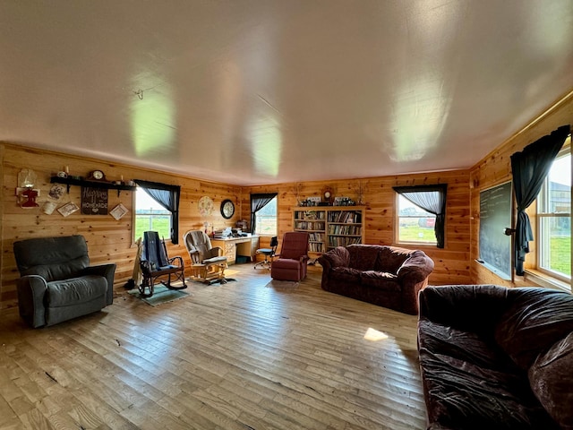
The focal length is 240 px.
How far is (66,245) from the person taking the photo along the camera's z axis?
3.52 meters

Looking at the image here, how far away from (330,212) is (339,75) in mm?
4603

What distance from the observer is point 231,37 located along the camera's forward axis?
4.14 ft

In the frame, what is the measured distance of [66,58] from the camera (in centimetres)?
145

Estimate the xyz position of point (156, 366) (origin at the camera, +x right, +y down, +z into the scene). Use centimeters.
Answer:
(-121, 140, 218)

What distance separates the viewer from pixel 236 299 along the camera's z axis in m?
3.97

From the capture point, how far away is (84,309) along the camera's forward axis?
3.12m

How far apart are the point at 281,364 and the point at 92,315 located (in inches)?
111

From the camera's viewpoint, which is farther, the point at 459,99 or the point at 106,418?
the point at 459,99

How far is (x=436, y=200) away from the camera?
5.01 metres

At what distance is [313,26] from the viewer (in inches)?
46.6

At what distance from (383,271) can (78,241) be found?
5.15 m

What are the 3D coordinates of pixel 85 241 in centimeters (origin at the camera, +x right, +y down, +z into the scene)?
(-334, 44, 391)

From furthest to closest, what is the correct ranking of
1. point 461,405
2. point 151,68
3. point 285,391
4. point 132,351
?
point 132,351, point 285,391, point 151,68, point 461,405

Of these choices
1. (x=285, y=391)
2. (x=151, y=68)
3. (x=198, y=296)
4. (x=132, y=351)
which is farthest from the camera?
(x=198, y=296)

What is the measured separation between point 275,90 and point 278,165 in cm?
261

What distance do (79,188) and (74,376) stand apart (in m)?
3.15

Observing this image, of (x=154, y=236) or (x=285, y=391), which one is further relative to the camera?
(x=154, y=236)

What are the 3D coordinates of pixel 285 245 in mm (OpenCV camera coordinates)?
(-33, 728, 5707)

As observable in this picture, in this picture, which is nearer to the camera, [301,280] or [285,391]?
[285,391]

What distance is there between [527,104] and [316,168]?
309cm

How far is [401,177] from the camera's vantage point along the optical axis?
5.37m

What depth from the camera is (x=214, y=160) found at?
4074mm
